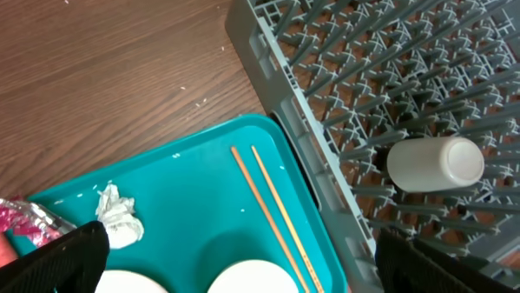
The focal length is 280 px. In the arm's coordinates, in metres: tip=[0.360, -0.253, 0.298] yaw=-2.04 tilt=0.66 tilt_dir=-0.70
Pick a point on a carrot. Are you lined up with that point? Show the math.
Carrot: pixel (2, 253)
Where the gripper would land if it went straight down: (203, 201)
Error right in the picture ≈ -0.228 m
Error up in the picture ≈ -0.059 m
Picture right, in the arm's axes = (cos(yaw), sin(yaw)) = (cos(-2.04), sin(-2.04)) = (-0.452, -0.892)
Picture up, in the arm's axes = (-sin(yaw), cos(yaw)) = (0.892, -0.452)
Move = error right × picture right + error up × picture up = -0.228 × (-0.452, -0.892) + (-0.059) × (0.892, -0.452) = (0.050, 0.230) m
New position = tip + move = (0.360, -0.253) + (0.050, 0.230) = (0.410, -0.023) m
Distance to move = √(0.050² + 0.230²) = 0.235 m
Lined up (within 0.02 m)? 0.235 ≥ 0.02, so no
